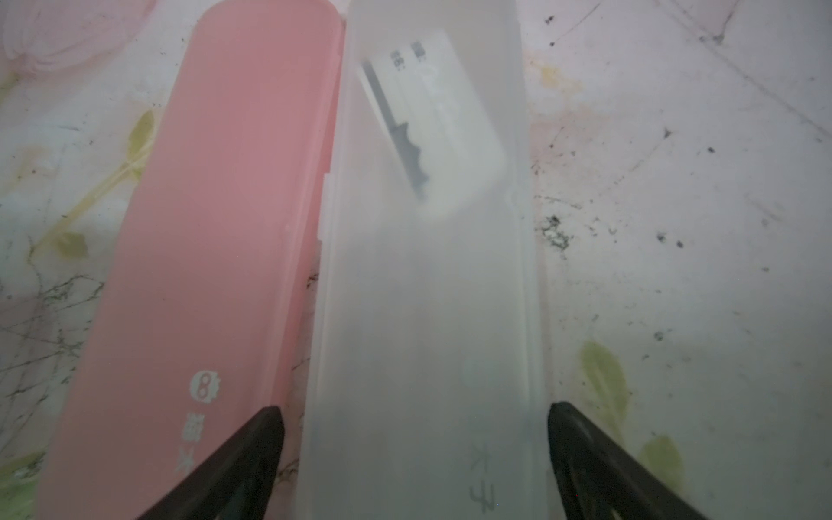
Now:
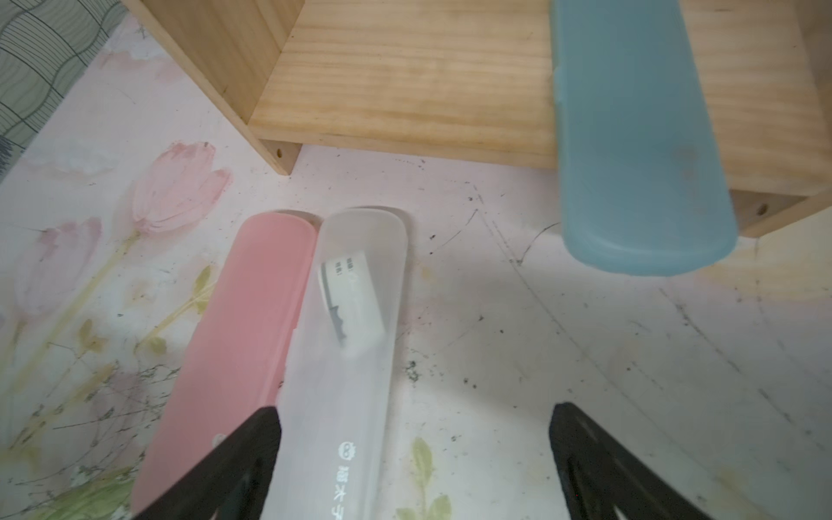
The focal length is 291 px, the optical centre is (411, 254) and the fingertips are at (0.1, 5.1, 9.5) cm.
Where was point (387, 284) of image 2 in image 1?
[499, 79]
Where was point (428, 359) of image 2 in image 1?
[582, 210]
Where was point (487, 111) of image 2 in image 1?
out of view
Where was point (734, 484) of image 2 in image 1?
out of view
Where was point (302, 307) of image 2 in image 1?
[336, 135]
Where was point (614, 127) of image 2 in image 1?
out of view
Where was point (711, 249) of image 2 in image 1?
out of view
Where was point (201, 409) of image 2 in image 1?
[161, 332]
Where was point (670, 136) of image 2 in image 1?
out of view
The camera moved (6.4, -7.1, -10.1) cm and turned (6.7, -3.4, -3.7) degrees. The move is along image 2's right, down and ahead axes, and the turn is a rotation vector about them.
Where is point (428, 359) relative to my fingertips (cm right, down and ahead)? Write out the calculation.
In image 1: (582, 210)
Lens distortion: small
Corrected for the turn = (582, 210) rotated by (-6.7, 3.4, 3.7) degrees = (606, 255)
Shift in x = 606 - 428 = 178 px
Pixels from centre = 606 - 411 = 195 px
Depth = (focal length * move right - pixels from centre * move ahead) / shift = (291 * 6.4 - 195 * (-10.1)) / 178 = (1862.4 - (-1969.5)) / 178 = 3831.9 / 178 = 21.5 cm
Right of the camera: about 1.3 cm
Down from the camera: about 7.3 cm
From the fingertips = (right, down, depth) - fingertips = (1.3, 7.3, 21.5) - (0.1, 5.1, 9.5) = (1.2, 2.2, 12.0) cm
Between the fingers? no
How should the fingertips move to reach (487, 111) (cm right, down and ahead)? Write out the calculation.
In image 1: out of view, so can't triangulate
Estimated depth: about 20.2 cm
Right of the camera: about 5.3 cm
Down from the camera: about -9.2 cm
From the fingertips = (right, down, depth) - fingertips = (5.3, -9.2, 20.2) - (0.1, 5.1, 9.5) = (5.2, -14.3, 10.7) cm
Between the fingers? no
